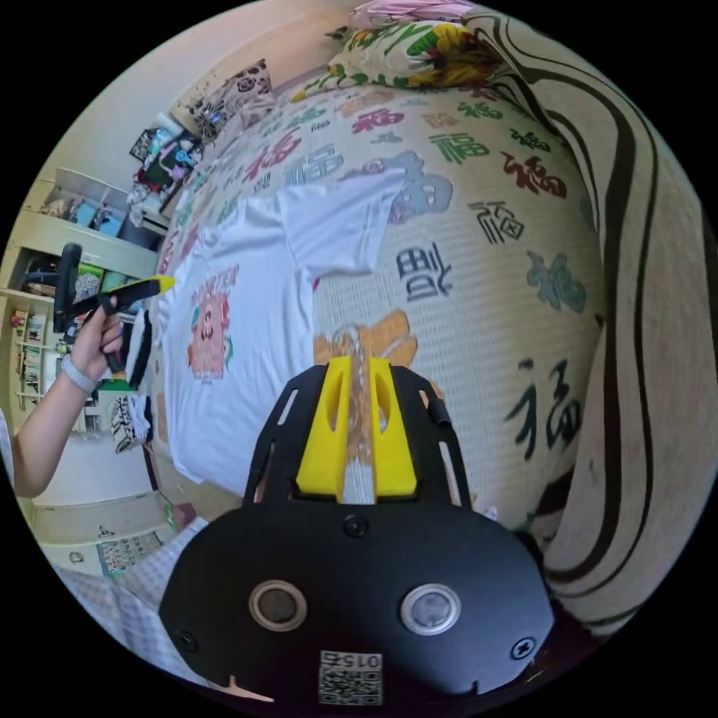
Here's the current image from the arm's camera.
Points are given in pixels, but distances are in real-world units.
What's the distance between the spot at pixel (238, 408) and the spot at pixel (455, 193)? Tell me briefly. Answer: About 62.5 cm apart.
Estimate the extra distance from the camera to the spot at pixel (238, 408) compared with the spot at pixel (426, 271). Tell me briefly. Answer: The spot at pixel (238, 408) is farther by 12.9 cm.
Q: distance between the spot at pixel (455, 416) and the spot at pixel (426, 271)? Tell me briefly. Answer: 21.9 cm or so.
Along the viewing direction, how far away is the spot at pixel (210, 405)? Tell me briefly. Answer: It's 47.0 cm away.
